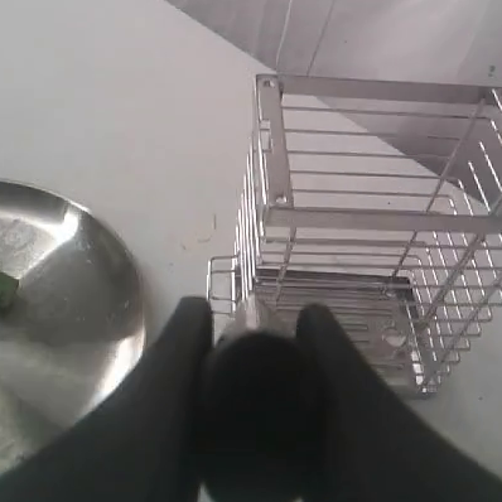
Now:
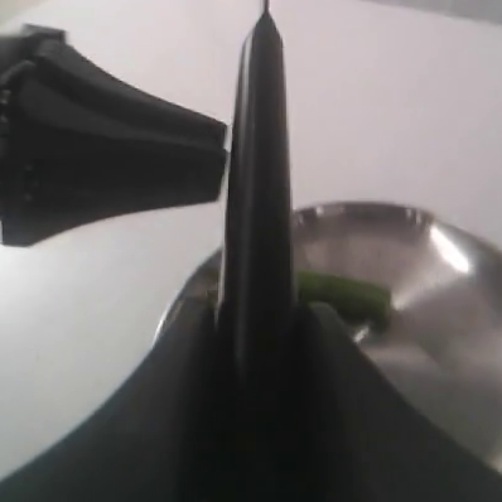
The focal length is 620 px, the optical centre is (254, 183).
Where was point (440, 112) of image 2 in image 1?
[134, 109]
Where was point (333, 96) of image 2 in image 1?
[38, 63]
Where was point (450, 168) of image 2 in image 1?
[122, 166]
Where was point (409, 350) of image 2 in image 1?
[17, 338]
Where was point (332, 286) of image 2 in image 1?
out of view
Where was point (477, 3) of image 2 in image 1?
[210, 6]
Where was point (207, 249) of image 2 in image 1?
out of view
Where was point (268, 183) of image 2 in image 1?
moved
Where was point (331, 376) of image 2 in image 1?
on the gripper
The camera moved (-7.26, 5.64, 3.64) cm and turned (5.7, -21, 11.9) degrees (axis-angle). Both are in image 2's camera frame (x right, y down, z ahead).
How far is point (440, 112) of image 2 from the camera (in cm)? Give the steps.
In image 1: (134, 109)
Lens distortion: small
Corrected for the turn = (134, 109) rotated by (-5.7, 21, -11.9) degrees = (356, 174)
Shift in x = 356 - 440 = -84 px
Pixels from centre = 356 - 254 = 102 px
Depth = (focal length · move right - pixels from centre · move ahead) / shift = (620 · (-7.26) - 102 · 3.64) / (-84) = (-4501.2 - 371.28) / (-84) = -4872.48 / (-84) = 58.0 cm
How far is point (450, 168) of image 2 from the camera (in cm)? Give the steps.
In image 1: (122, 166)
Lens distortion: small
Corrected for the turn = (122, 166) rotated by (-5.7, 21, -11.9) degrees = (356, 232)
Shift in x = 356 - 450 = -94 px
Pixels from centre = 356 - 254 = 102 px
Depth = (focal length · move right - pixels from centre · move ahead) / shift = (620 · (-7.26) - 102 · 3.64) / (-94) = (-4501.2 - 371.28) / (-94) = -4872.48 / (-94) = 51.8 cm
